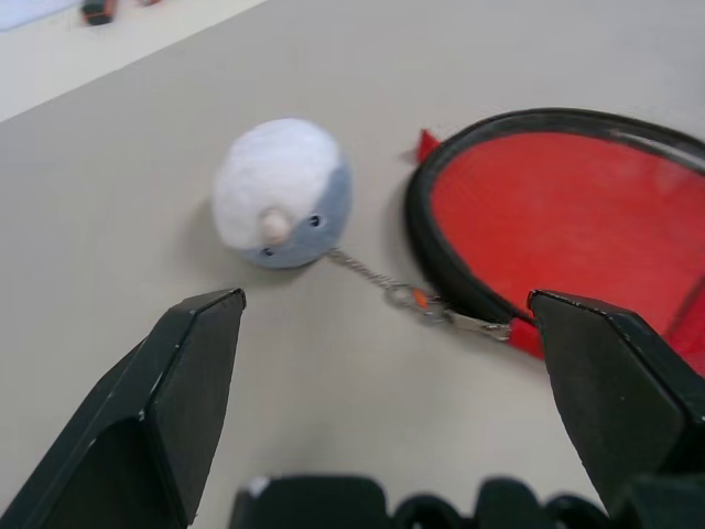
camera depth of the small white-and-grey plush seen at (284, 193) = 200 mm
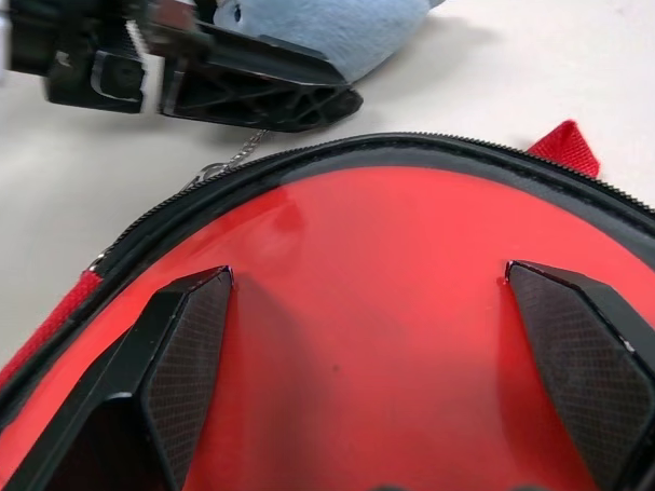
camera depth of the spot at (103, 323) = 108 mm
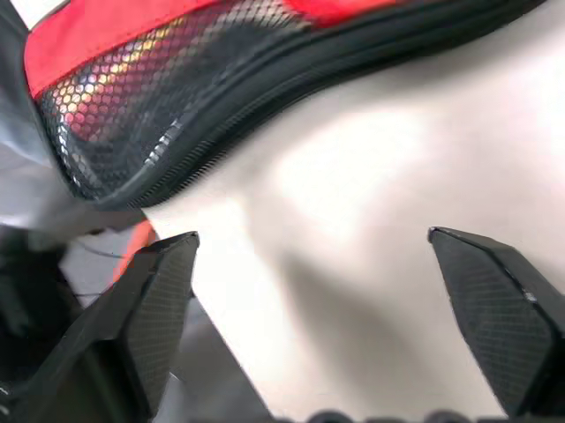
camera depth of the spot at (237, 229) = 143 mm
